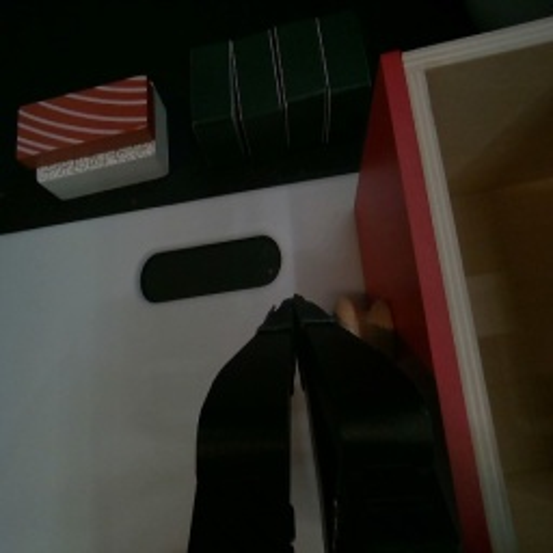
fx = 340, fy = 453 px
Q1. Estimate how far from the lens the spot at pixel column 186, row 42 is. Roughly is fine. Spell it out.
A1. Two hundred forty-five millimetres.

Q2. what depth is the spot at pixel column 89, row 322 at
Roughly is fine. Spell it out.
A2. Two hundred four millimetres.

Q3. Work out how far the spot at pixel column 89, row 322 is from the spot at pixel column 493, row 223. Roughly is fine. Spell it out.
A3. Two hundred thirty-eight millimetres.

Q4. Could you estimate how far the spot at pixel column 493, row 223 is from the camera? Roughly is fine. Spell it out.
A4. One hundred eighty-five millimetres.

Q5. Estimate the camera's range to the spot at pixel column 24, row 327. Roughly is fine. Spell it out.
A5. Two hundred seven millimetres.

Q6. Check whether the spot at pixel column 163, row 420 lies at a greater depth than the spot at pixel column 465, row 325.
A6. Yep.

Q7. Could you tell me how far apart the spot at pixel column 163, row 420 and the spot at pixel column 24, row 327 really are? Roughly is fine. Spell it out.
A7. One hundred one millimetres.

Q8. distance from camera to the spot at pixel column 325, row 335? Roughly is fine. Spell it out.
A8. One hundred five millimetres.

